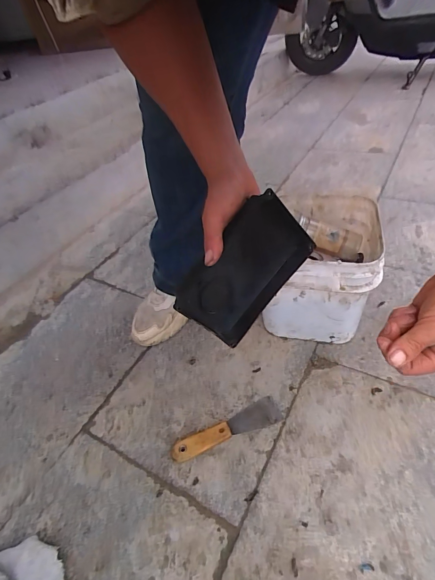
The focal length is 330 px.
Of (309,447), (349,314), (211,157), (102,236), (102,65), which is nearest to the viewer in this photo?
(211,157)

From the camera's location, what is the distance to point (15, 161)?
1.067 metres

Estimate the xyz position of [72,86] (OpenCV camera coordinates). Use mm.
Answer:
(-603, -849, 1388)

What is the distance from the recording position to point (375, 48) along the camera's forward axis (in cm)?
163.5

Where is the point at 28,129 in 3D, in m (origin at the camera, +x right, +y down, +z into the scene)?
(-0.672, -0.570, 1.181)

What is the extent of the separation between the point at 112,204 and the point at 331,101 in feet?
4.095

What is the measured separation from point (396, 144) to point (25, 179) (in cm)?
126.5

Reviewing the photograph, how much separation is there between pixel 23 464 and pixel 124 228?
2.076 ft

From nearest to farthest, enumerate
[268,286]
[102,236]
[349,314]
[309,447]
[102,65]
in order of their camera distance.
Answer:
[268,286] → [309,447] → [349,314] → [102,236] → [102,65]

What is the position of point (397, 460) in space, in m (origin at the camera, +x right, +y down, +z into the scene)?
(0.255, 0.243, 0.473)

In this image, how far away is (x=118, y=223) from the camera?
102.0 centimetres

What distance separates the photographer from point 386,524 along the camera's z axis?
426 mm

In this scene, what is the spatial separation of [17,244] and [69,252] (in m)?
0.153

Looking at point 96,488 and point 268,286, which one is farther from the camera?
point 96,488

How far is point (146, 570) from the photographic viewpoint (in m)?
0.428

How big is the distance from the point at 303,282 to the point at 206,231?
0.735 ft

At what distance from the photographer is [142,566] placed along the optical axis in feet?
1.418

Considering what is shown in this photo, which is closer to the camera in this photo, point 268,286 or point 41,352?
point 268,286

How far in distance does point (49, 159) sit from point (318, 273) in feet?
3.522

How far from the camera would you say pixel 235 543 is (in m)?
0.432

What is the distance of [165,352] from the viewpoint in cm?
66.6

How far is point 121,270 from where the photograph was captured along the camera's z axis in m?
0.869

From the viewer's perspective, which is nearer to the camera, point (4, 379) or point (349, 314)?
point (349, 314)
